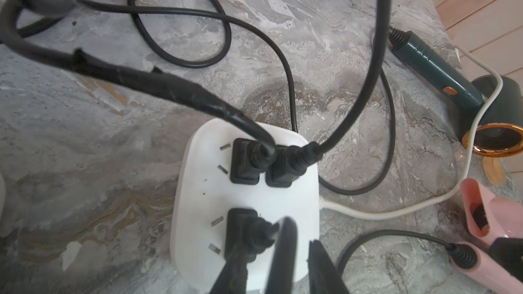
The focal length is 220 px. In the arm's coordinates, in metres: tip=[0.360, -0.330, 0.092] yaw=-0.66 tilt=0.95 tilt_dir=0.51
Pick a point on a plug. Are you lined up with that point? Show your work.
Plug: at (241, 232)
Where the gripper would land, going straight down: (278, 251)
Offset right in the image ≈ -0.006 m
Offset up in the image ≈ 0.005 m
Image right, in the arm's axes = (cos(yaw), sin(yaw)) = (cos(-0.66), sin(-0.66)) = (0.790, -0.613)
Image up, in the arm's axes = (-sin(yaw), cos(yaw)) = (0.613, 0.790)
Move = offset right * image right + offset up * image up = -0.006 * (0.790, -0.613) + 0.005 * (0.613, 0.790) = (-0.002, 0.008) m
Goal = tip + move = (0.360, -0.330) + (-0.002, 0.008) = (0.358, -0.322) m
Length of the move = sqrt((-0.002)^2 + 0.008^2) = 0.008 m
Lined up (within 0.02 m)? 0.008 < 0.02, so yes
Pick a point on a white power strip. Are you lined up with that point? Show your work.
White power strip: at (206, 197)
Where the gripper would land, going straight down: (278, 251)
Offset right in the image ≈ -0.024 m
Offset up in the image ≈ 0.022 m
Image right, in the arm's axes = (cos(yaw), sin(yaw)) = (cos(-0.66), sin(-0.66)) = (0.790, -0.613)
Image up, in the arm's axes = (-sin(yaw), cos(yaw)) = (0.613, 0.790)
Move = offset right * image right + offset up * image up = -0.024 * (0.790, -0.613) + 0.022 * (0.613, 0.790) = (-0.005, 0.032) m
Goal = tip + move = (0.360, -0.330) + (-0.005, 0.032) = (0.355, -0.298) m
Length of the move = sqrt((-0.005)^2 + 0.032^2) = 0.032 m
Lined up (within 0.02 m)? 0.032 >= 0.02, so no
